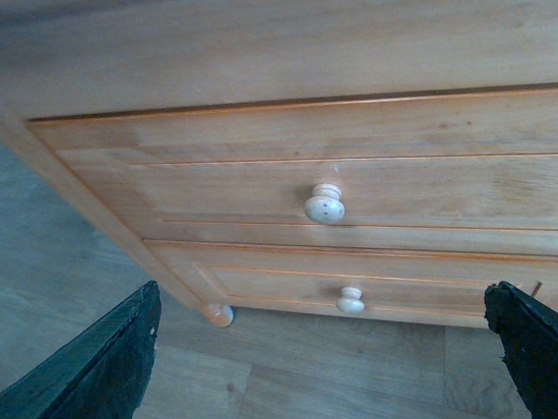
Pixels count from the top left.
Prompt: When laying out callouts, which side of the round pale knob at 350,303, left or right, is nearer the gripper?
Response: Left

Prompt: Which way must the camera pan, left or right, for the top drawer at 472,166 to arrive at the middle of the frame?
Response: Right

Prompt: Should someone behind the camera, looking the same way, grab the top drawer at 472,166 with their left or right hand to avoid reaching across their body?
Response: Right

